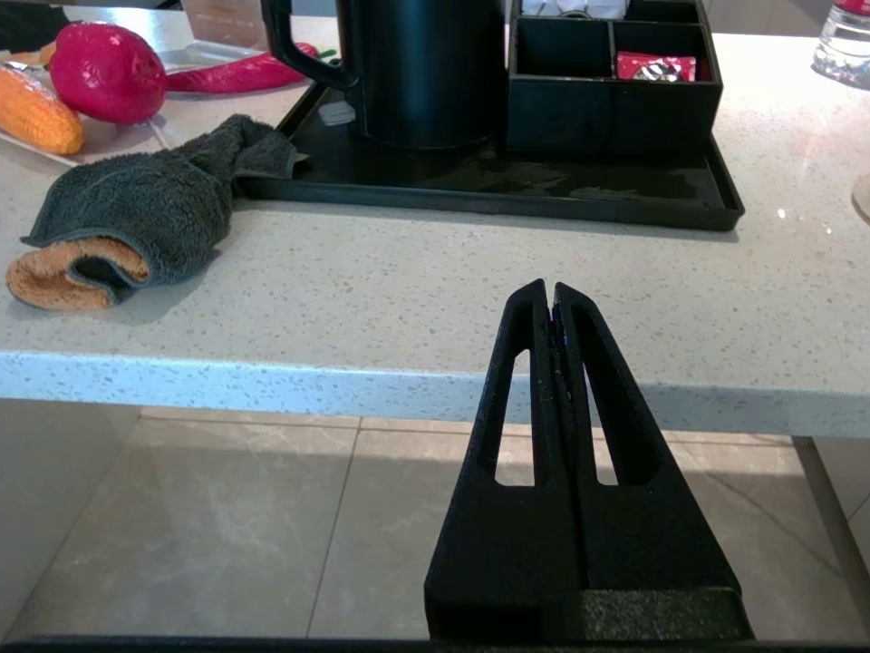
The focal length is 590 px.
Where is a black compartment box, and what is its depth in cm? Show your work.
Location: (581, 112)
Edges: (509, 77), (720, 77)
Apparent span = 720 - 509 = 211 px
True span ~ 16.2 cm
Distance from the camera = focal length * true span / apparent span = 590 * 16.2 / 211 = 45.3 cm
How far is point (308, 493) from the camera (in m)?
1.258
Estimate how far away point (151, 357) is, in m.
0.316
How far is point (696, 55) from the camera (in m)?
0.494
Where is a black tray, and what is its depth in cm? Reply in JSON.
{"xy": [669, 191], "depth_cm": 44.4}
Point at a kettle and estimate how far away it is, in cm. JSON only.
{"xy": [420, 75], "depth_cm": 44.1}
